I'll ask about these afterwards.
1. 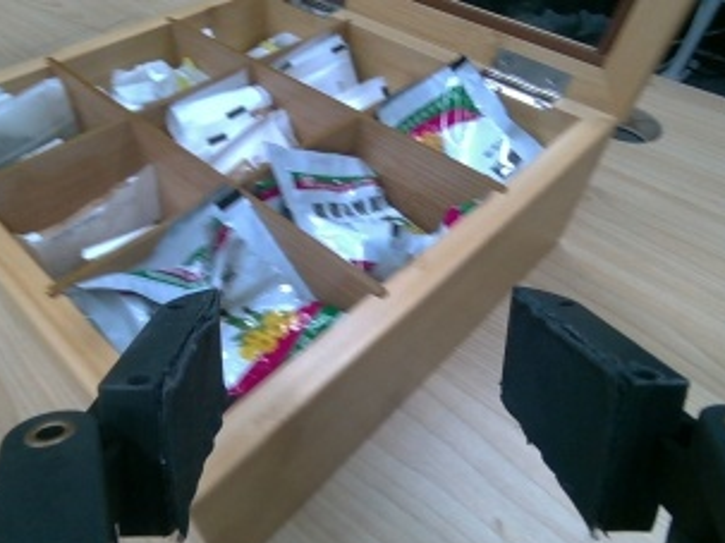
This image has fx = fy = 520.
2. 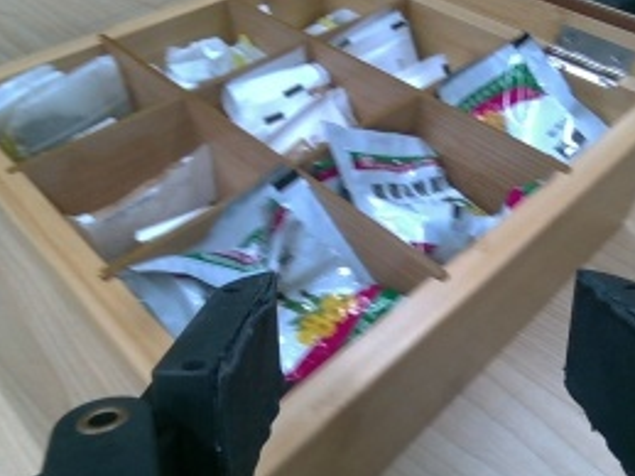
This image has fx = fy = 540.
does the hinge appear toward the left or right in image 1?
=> right
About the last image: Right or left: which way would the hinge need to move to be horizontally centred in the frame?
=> left
